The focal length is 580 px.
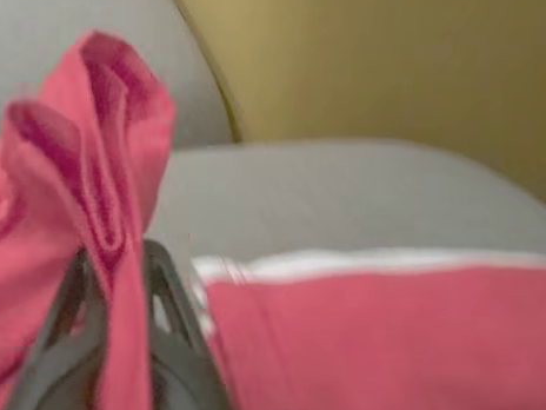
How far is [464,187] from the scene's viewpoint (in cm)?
37.2

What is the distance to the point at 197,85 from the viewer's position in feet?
1.670

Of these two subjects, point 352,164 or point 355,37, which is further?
point 355,37

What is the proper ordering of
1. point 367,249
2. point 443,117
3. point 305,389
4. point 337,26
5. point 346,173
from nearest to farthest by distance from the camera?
point 305,389
point 367,249
point 346,173
point 337,26
point 443,117

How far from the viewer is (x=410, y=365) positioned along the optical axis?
18.5 centimetres

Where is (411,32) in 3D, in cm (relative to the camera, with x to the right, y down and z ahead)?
(9.4, -12.2, 45.1)

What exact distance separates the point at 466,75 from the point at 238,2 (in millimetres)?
192

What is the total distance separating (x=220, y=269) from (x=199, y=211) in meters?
0.089

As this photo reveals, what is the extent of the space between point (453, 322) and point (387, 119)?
310 mm

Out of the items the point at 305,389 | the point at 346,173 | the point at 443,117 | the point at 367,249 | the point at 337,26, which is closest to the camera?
the point at 305,389

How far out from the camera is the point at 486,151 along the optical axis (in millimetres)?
546

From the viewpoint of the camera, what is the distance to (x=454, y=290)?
0.708ft

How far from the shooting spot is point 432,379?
0.183m

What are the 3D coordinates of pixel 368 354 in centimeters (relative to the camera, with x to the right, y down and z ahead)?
(2.8, 4.5, 18.7)

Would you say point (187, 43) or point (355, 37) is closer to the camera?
point (355, 37)

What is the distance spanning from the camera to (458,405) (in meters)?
0.179

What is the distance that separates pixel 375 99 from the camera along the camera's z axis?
0.480 meters

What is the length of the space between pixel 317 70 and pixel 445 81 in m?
0.095

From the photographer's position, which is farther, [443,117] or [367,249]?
[443,117]

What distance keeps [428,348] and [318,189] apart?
0.527 ft

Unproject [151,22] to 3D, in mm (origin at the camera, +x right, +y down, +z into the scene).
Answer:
(-116, -177, 555)

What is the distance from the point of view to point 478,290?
21.7 cm

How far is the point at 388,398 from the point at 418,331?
0.027 meters
